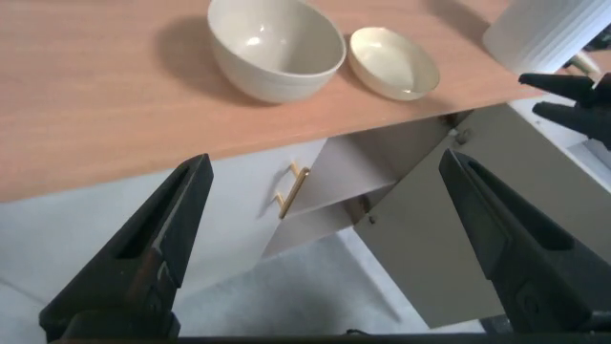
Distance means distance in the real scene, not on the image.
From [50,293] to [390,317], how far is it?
3.228 feet

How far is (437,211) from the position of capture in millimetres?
788

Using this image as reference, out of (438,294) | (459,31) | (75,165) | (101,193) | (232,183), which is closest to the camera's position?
(75,165)

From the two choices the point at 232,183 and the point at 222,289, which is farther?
the point at 222,289

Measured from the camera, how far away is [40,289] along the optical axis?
0.364 m

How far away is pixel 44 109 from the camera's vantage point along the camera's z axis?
0.228 metres

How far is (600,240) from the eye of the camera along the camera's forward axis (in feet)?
1.818

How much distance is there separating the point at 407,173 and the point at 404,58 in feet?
1.371

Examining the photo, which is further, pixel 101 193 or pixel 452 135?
pixel 452 135

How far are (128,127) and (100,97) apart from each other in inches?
1.49

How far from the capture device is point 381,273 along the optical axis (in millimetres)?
1149

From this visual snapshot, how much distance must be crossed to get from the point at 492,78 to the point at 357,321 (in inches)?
32.72

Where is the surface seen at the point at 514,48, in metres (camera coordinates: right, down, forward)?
(0.398, -0.241, 0.585)

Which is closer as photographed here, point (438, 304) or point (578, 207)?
point (578, 207)

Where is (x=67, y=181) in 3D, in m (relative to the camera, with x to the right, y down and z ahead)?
(-0.159, 0.004, 0.207)

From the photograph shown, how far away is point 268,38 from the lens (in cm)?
36.9

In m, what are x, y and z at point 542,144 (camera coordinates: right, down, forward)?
(0.433, -0.055, 0.559)

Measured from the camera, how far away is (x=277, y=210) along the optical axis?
555mm

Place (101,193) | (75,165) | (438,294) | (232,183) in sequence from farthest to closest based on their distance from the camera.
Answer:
(438,294) > (232,183) > (101,193) > (75,165)

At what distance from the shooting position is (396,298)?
111.5 cm

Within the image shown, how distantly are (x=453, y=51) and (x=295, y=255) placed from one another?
78.8 centimetres

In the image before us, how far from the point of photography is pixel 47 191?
20.5 cm

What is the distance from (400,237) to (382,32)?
0.630m
